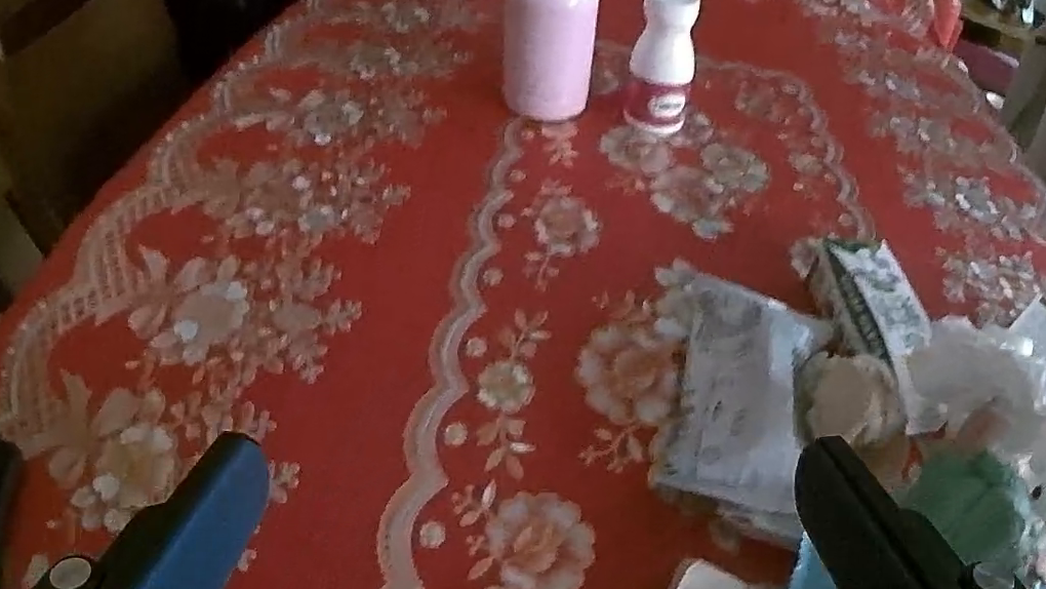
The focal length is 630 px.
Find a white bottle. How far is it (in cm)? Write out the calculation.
Pixel: (662, 61)
Endpoints: (631, 53), (695, 66)
Apparent size = √((695 − 631)² + (66 − 53)²) = 65 px
Actual size ≈ 4.7 cm
Depth = focal length × actual size ÷ apparent size = 630 × 4.7 ÷ 65 = 45.6 cm
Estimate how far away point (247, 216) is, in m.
0.387
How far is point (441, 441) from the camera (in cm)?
28.3
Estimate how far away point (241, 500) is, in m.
0.098
